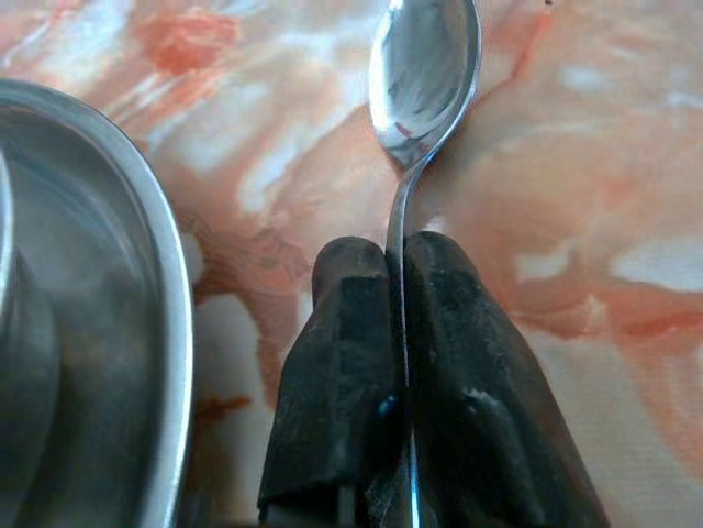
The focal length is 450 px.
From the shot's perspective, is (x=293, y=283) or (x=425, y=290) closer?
(x=425, y=290)

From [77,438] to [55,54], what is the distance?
0.585 feet

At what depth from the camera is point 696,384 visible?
0.088m

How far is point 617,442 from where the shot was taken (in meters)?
0.085

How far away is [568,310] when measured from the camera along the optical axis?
10.0 cm

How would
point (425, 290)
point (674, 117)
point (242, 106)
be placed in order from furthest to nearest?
1. point (242, 106)
2. point (674, 117)
3. point (425, 290)

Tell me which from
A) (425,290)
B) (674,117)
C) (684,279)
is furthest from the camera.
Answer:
(674,117)

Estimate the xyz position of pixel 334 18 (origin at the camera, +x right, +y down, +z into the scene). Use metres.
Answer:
(-0.006, -0.092, 0.169)

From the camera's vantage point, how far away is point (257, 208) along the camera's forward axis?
0.128m

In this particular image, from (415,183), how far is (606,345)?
0.208ft

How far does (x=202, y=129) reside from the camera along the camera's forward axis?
151 mm

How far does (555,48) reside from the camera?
14.1 centimetres

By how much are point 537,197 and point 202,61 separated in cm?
13.5

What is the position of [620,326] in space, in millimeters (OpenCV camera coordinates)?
(58, 14, 96)

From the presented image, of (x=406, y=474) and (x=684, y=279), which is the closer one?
(x=406, y=474)

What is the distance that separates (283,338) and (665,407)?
3.15 inches

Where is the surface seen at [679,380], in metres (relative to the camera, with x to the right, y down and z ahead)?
(0.066, 0.024, 0.089)

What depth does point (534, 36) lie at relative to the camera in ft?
0.476

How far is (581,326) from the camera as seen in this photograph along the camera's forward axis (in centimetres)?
9.8

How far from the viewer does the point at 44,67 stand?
194 millimetres

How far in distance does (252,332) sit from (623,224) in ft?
0.306

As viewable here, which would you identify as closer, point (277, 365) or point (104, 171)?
point (277, 365)

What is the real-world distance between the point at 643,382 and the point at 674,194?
0.164ft
